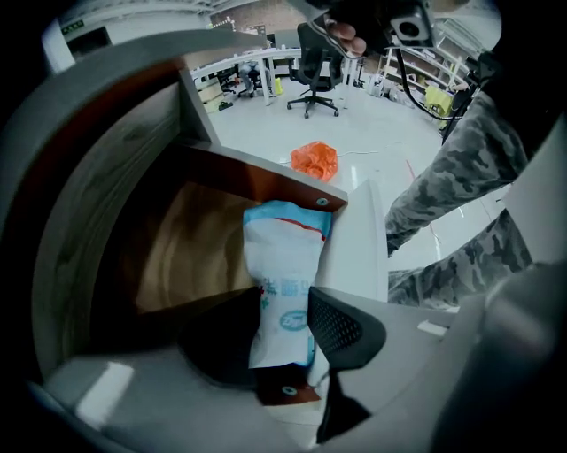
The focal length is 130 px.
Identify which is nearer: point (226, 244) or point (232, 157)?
point (232, 157)

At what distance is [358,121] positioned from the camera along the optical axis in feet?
4.150

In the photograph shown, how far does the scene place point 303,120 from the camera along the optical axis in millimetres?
1307

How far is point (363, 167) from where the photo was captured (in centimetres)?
93.1

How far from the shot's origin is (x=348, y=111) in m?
1.395

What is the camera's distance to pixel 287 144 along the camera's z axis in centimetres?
111.6

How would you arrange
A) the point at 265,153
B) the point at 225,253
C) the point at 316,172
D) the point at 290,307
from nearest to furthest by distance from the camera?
1. the point at 290,307
2. the point at 225,253
3. the point at 316,172
4. the point at 265,153

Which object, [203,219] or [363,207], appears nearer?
[363,207]

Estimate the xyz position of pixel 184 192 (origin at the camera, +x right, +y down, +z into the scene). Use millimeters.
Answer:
(-113, -36, 132)

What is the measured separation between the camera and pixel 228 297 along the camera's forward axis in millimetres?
80

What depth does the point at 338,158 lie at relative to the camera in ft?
3.240

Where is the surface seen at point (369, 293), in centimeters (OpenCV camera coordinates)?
(5.8, 4.7, 7.4)

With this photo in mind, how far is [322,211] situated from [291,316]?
107 mm

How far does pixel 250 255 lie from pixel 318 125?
64.23 inches

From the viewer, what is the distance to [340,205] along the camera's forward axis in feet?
0.437

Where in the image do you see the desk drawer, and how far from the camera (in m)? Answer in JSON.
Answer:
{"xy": [238, 169], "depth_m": 0.115}

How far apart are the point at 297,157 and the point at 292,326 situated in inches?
38.57

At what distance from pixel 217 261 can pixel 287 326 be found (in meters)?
0.087
